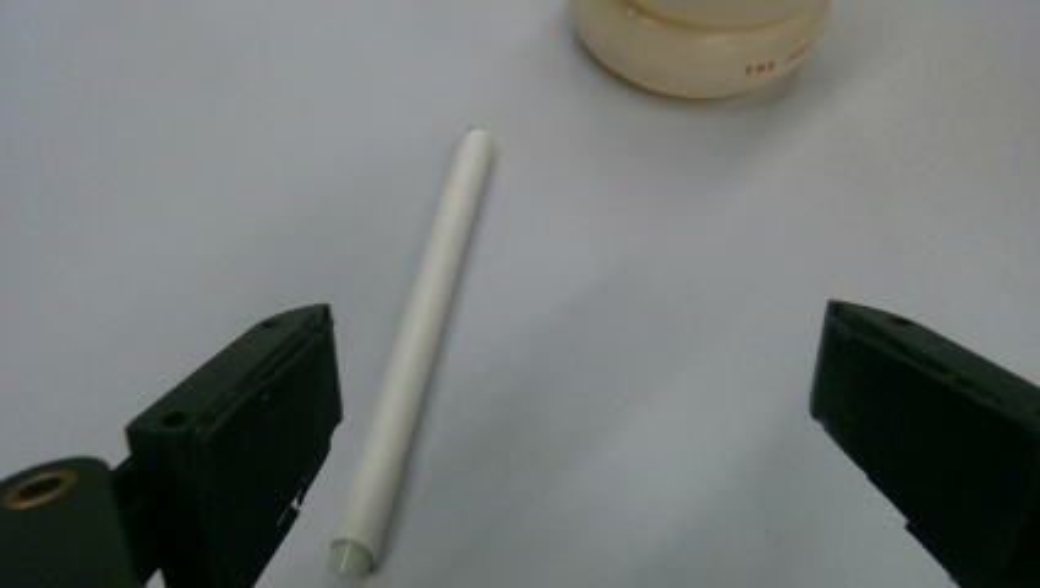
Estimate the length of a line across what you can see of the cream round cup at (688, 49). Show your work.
Actual size ≈ 8.2 cm
Edge pixels: (589, 49), (810, 49)
Size in pixels = 810 − 589 = 221 px
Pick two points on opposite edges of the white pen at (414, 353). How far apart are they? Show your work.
Actual size ≈ 1.4 cm
Edge pixels: (392, 347), (434, 360)
Size in pixels = √((434 − 392)² + (360 − 347)²) = 44 px
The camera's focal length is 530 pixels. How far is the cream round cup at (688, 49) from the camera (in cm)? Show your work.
Depth = focal length × actual size / size in pixels = 530 × 8.2 / 221 = 19.7 cm
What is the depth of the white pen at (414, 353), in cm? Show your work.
Depth = focal length × actual size / size in pixels = 530 × 1.4 / 44 = 16.9 cm
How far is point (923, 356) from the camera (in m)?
0.072
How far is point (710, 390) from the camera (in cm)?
16.4
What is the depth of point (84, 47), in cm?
22.7
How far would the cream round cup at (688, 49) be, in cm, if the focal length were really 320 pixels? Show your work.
Depth = focal length × actual size / size in pixels = 320 × 8.2 / 221 = 11.9 cm
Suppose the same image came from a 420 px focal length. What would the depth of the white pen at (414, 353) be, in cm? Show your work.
Depth = focal length × actual size / size in pixels = 420 × 1.4 / 44 = 13.4 cm
